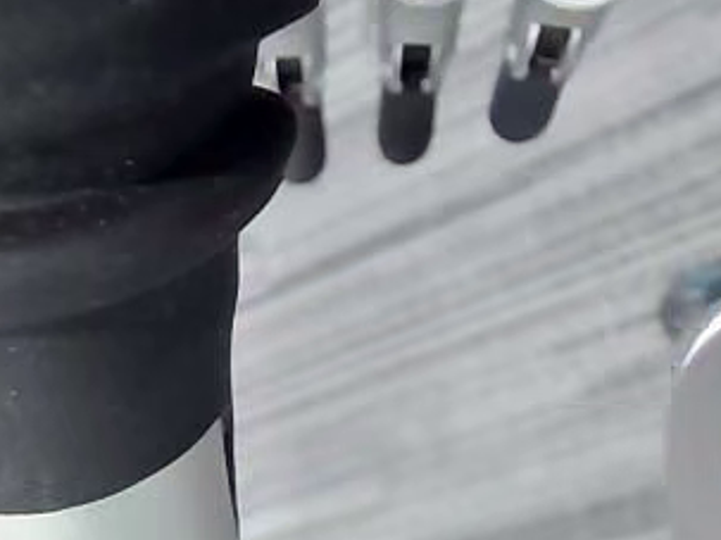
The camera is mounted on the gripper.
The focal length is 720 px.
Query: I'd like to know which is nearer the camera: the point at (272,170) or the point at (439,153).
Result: the point at (272,170)
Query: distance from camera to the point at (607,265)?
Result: about 22.2 inches
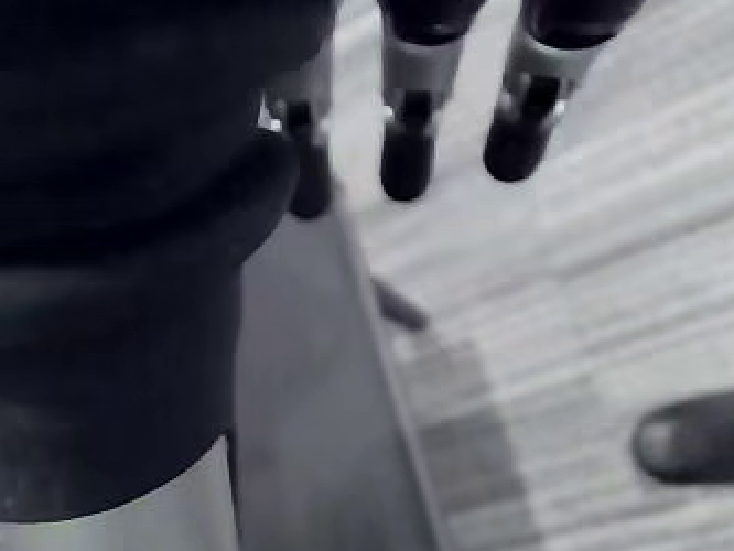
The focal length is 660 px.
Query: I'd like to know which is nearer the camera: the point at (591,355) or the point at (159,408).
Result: the point at (159,408)
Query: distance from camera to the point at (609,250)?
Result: about 23.7 inches
